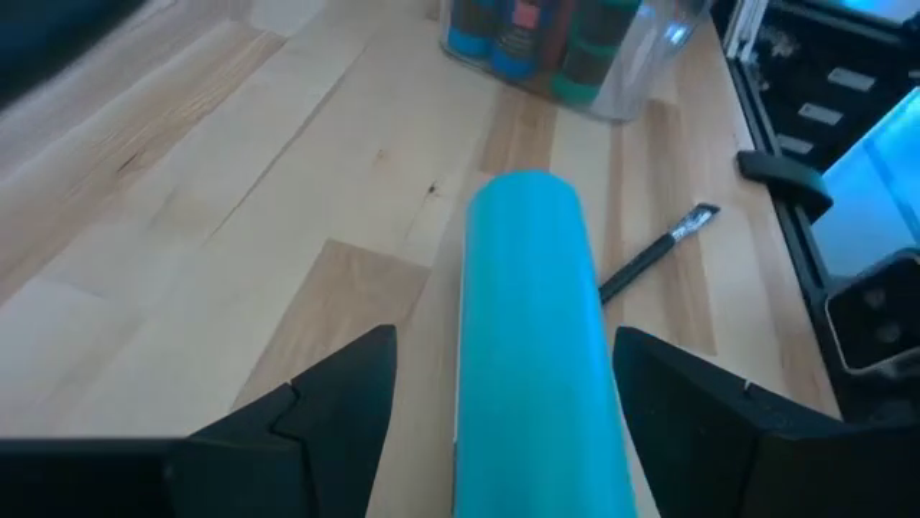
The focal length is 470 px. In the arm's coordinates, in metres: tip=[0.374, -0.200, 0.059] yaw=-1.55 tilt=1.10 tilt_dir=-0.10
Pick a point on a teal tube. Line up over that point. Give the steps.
Teal tube: pixel (541, 453)
Going straight down, the gripper lands at: (478, 396)
Offset right in the picture ≈ 0.015 m
Offset up in the picture ≈ -0.016 m
Picture right, in the arm's axes = (cos(yaw), sin(yaw)) = (cos(-1.55), sin(-1.55)) = (0.021, -1.000)
Picture up, in the arm's axes = (-sin(yaw), cos(yaw)) = (1.000, 0.021)
Move = offset right * picture right + offset up * picture up = 0.015 * (0.021, -1.000) + (-0.016) * (1.000, 0.021) = (-0.016, -0.015) m
Goal = tip + move = (0.374, -0.200) + (-0.016, -0.015) = (0.358, -0.215) m
Length of the move = sqrt((-0.016)^2 + (-0.015)^2) = 0.022 m
Lined up already (within 0.02 m)? 0.022 >= 0.02, so no
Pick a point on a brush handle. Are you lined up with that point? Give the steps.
Brush handle: pixel (614, 285)
Going straight down, the gripper lands at: (478, 396)
Offset right in the picture ≈ 0.074 m
Offset up in the picture ≈ 0.076 m
Picture right, in the arm's axes = (cos(yaw), sin(yaw)) = (cos(-1.55), sin(-1.55)) = (0.021, -1.000)
Picture up, in the arm's axes = (-sin(yaw), cos(yaw)) = (1.000, 0.021)
Move = offset right * picture right + offset up * picture up = 0.074 * (0.021, -1.000) + 0.076 * (1.000, 0.021) = (0.078, -0.072) m
Goal = tip + move = (0.374, -0.200) + (0.078, -0.072) = (0.452, -0.272) m
Length of the move = sqrt(0.078^2 + (-0.072)^2) = 0.106 m
Lined up (within 0.02 m)? 0.106 >= 0.02, so no
